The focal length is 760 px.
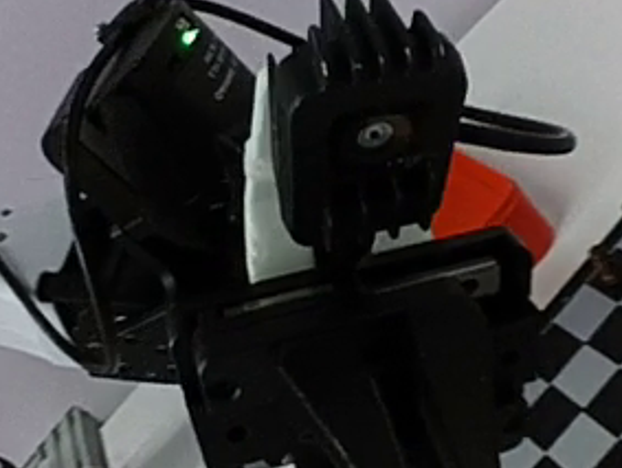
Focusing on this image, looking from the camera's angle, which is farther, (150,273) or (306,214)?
(150,273)

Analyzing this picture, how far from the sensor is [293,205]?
159mm

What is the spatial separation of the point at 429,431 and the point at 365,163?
6.4cm

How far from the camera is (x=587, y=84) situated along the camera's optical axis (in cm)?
60.0

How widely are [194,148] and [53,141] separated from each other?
0.05 metres

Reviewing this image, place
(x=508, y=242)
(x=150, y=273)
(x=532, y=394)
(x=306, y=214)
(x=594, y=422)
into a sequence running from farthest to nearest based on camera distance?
(x=532, y=394) > (x=594, y=422) > (x=150, y=273) > (x=508, y=242) > (x=306, y=214)

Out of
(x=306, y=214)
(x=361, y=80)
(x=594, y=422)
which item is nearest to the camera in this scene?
(x=361, y=80)

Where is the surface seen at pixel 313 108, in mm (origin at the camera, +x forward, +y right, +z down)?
(135, 0, -22)

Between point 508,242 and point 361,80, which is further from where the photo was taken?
point 508,242

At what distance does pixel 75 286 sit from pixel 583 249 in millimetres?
341

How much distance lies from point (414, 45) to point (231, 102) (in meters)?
0.11

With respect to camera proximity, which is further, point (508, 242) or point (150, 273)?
point (150, 273)

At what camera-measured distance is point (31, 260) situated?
309 millimetres

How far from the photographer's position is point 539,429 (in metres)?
0.41

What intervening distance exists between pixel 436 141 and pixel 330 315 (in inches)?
2.23

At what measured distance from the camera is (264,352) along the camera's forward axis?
0.18 m

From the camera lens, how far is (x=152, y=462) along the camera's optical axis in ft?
2.28

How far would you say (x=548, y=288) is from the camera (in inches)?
19.38

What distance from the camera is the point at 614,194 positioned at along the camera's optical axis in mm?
501

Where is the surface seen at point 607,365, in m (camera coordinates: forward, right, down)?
(0.402, 0.168, 0.075)

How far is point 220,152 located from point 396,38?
114 millimetres

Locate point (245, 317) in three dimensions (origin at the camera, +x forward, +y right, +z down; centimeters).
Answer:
(19.2, -1.7, 2.1)

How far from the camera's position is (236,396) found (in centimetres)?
19.1
